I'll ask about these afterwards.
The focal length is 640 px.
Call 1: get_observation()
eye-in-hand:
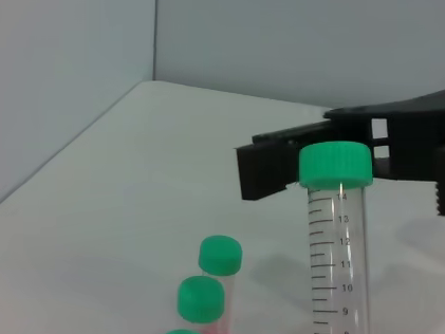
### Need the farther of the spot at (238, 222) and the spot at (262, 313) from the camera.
the spot at (238, 222)

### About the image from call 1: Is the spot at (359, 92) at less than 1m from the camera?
yes

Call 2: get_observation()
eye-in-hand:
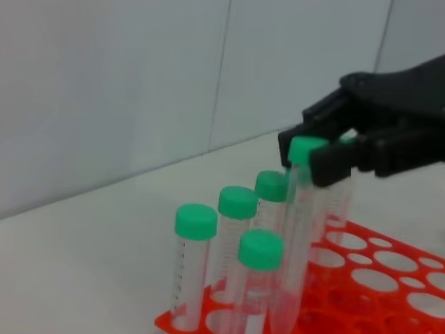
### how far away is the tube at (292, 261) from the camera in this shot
around 0.333m

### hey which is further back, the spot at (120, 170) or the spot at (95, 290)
the spot at (120, 170)

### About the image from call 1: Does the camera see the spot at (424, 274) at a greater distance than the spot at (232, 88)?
no

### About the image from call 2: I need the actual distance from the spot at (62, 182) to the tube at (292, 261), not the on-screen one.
around 0.294m

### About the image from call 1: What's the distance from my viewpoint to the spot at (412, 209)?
around 0.598m

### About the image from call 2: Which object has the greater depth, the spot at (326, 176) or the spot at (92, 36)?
the spot at (92, 36)

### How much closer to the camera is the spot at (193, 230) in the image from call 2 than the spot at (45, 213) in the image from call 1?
0.217m

